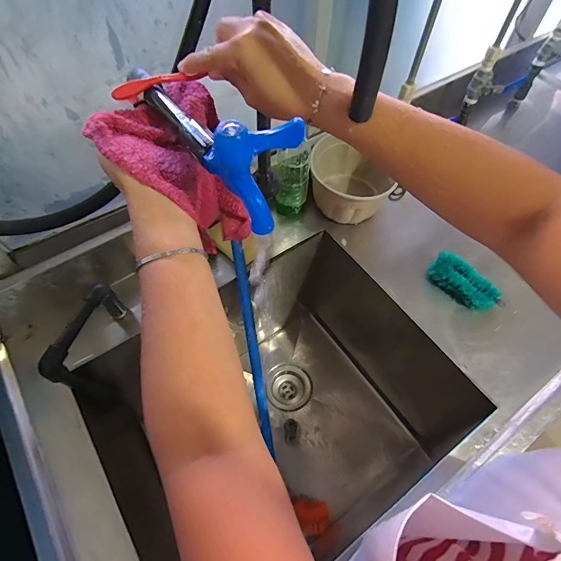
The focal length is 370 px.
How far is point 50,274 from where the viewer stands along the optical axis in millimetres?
581

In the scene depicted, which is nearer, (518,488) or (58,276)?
(518,488)

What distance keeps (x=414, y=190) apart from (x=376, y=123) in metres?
0.073

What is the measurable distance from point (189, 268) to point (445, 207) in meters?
0.235

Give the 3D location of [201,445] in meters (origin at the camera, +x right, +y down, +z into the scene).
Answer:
(-0.056, 0.117, 0.259)

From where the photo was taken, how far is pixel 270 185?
0.594m

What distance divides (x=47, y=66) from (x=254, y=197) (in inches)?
16.89

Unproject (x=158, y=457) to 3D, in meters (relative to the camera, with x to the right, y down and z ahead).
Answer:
(-0.089, 0.130, 0.268)

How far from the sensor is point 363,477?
83.1cm

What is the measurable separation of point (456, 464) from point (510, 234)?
355 mm

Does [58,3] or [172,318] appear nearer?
[172,318]

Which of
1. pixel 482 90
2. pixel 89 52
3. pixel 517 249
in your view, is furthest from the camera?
pixel 482 90

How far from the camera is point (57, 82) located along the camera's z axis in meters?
0.523

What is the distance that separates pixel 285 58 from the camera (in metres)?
0.316

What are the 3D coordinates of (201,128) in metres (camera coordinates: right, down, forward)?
(-0.070, -0.135, 0.325)

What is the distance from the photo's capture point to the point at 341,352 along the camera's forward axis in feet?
3.174

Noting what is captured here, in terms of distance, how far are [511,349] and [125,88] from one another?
0.662 metres

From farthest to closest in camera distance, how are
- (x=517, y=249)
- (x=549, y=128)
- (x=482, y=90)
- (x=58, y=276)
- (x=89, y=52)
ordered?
(x=549, y=128) > (x=482, y=90) > (x=58, y=276) > (x=89, y=52) > (x=517, y=249)

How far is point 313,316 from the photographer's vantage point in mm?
1018

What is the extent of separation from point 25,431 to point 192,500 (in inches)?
17.20

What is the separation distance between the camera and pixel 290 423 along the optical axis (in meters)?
0.786

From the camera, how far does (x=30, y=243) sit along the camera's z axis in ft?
2.216

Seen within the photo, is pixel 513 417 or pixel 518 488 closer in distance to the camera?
pixel 518 488
